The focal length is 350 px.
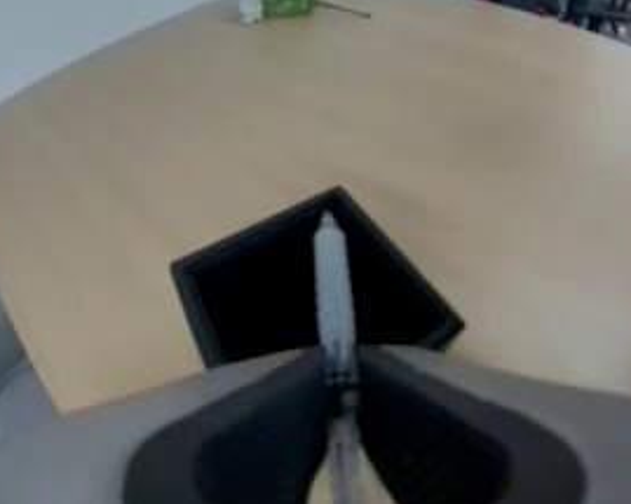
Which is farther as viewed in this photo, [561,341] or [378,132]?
[378,132]

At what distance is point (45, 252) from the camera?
0.31 metres

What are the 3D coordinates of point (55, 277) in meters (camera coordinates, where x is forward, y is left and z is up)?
(0.293, 0.239, -0.032)

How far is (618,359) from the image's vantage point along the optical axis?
0.22 meters

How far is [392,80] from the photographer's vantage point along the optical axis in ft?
1.46

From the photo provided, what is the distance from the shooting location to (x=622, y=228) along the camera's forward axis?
0.919ft

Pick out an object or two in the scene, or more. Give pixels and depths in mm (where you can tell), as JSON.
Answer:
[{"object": "marker", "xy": [324, 287]}, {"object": "holder", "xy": [231, 247], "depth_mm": 162}]

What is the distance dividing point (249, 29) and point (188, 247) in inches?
19.84

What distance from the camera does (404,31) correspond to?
0.55 meters

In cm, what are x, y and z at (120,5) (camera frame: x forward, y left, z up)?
(56.4, 41.2, 48.5)

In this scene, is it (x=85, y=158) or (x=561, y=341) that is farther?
(x=85, y=158)

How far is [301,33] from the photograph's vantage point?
0.56 metres

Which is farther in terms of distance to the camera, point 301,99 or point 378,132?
point 301,99

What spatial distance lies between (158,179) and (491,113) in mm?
405

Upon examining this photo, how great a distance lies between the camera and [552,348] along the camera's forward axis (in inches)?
9.15

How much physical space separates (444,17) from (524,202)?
0.51 m

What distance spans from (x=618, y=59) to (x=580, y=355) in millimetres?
640

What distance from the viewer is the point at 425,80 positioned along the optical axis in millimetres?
443
